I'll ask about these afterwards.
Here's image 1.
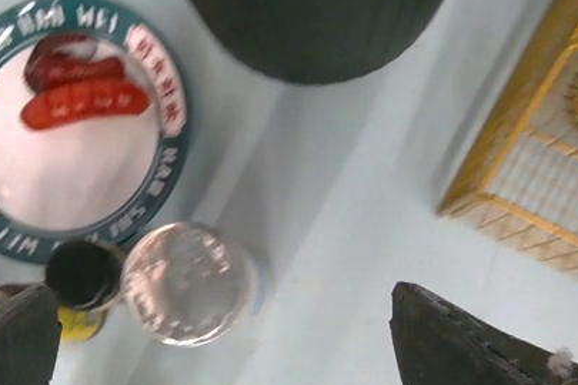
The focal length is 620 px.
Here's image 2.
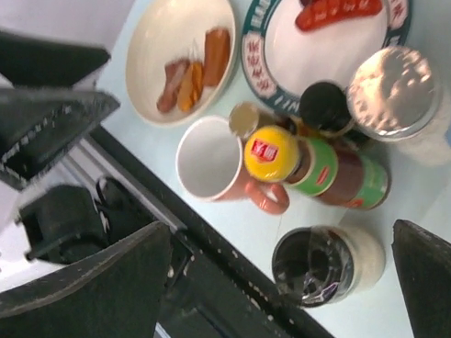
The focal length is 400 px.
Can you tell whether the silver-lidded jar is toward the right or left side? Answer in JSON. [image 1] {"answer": "left"}
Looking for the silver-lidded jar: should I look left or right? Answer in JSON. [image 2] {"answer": "right"}
